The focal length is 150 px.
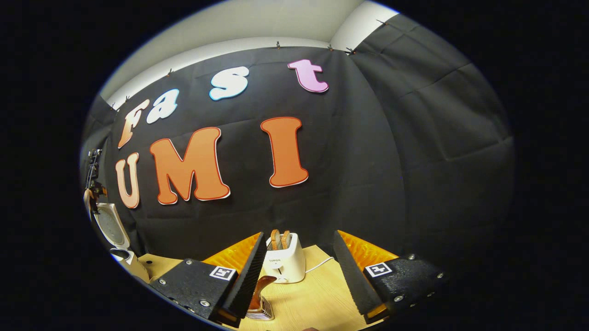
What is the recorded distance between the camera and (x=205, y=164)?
0.469 m

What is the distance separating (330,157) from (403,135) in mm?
366

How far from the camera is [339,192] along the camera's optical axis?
622 mm

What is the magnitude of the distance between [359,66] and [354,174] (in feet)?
2.629

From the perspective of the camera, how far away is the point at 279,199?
56.4cm

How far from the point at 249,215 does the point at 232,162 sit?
0.241m

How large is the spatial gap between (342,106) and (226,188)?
2.234 ft

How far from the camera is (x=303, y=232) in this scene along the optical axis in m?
0.606

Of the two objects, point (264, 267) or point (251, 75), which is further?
point (251, 75)

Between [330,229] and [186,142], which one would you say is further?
[330,229]

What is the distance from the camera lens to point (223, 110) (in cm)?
51.1

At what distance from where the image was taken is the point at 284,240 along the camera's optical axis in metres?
0.428

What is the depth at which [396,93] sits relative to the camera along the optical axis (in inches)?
19.12

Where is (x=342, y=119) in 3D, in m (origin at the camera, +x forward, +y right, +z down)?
(0.645, 0.225, -0.270)

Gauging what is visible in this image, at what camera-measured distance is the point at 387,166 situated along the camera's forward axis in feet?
1.677

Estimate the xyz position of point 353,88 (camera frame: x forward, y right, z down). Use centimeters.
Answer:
(62.6, 30.7, -48.5)

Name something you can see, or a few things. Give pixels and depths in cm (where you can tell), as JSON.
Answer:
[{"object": "white toaster", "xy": [285, 261], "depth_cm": 34.5}, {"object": "wooden table", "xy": [317, 299]}, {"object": "metal chopstick holder", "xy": [260, 313]}, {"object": "wooden spoon", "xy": [258, 288]}, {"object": "open rice cooker", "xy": [113, 231]}]

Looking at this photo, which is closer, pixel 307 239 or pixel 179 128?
pixel 179 128
